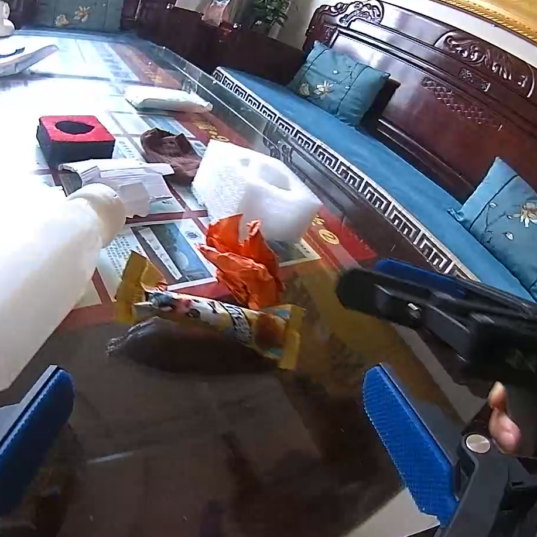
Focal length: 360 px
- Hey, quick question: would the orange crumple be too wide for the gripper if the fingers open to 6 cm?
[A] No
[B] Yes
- A
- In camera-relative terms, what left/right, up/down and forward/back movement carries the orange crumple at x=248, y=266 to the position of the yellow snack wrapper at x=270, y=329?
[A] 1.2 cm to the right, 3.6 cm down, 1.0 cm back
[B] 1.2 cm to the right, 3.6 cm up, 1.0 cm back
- A
